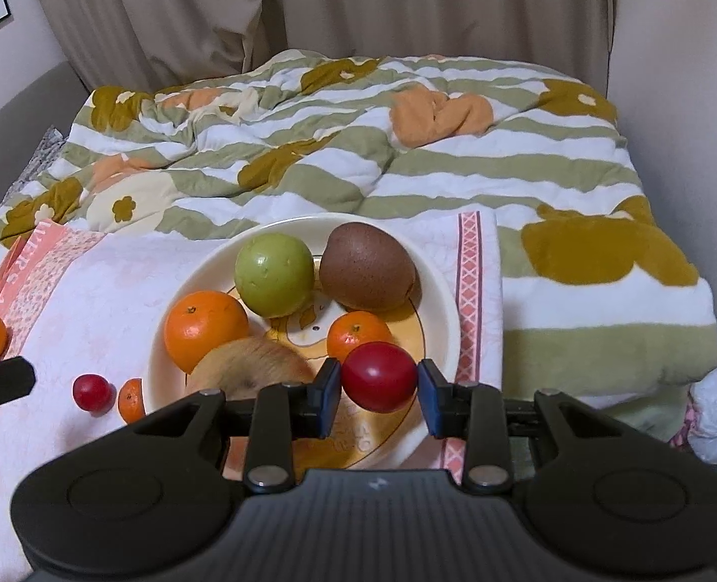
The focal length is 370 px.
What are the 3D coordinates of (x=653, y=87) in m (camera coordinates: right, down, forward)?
(0.697, -0.481, 0.579)

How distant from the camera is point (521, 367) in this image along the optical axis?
34.9cm

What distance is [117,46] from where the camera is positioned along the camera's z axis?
107.1cm

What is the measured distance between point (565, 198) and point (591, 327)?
29.2 cm

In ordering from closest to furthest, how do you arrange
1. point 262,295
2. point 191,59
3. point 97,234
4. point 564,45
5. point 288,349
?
point 288,349 → point 262,295 → point 97,234 → point 564,45 → point 191,59

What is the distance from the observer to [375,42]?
1.10m

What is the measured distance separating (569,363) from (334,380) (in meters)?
0.30

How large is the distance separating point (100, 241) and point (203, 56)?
3.542ft

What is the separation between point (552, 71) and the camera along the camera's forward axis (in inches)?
34.17

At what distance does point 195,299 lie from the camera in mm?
221

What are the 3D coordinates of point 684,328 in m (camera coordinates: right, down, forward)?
(0.332, 0.042, 0.275)

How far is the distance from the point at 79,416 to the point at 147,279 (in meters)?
0.14

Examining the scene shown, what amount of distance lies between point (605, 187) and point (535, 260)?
0.28 meters

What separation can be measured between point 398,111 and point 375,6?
65.7 centimetres

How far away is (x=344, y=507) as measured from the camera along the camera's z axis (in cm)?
5.1

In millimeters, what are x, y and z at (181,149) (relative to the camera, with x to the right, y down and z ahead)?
(-465, -364, 851)

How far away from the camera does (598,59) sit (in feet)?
2.66

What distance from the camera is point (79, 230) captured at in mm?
443

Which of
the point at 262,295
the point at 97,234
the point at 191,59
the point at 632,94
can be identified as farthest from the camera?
the point at 191,59

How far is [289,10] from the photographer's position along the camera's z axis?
3.290ft

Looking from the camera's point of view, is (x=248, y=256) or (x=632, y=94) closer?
(x=248, y=256)

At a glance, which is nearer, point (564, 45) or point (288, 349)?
point (288, 349)
